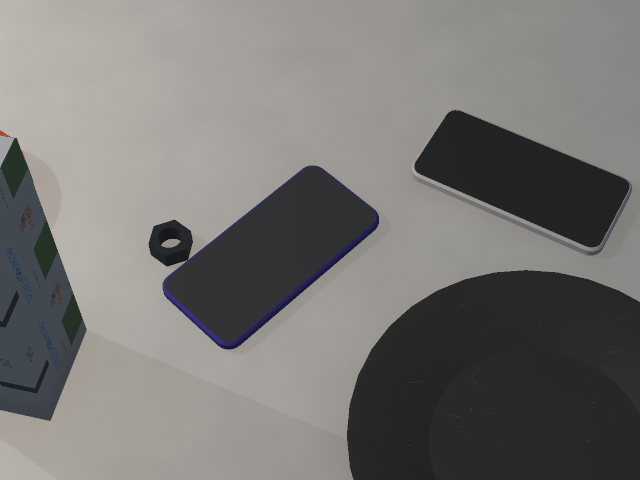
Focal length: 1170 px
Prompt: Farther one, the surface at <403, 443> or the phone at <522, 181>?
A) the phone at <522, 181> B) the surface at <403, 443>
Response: A

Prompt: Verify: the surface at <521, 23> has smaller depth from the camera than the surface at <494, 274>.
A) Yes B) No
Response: B

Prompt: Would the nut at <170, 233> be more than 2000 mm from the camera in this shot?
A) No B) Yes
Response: A

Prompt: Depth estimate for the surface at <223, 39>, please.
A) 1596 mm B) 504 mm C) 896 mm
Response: C

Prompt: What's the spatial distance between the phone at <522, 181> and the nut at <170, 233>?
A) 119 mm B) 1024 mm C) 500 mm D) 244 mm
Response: D

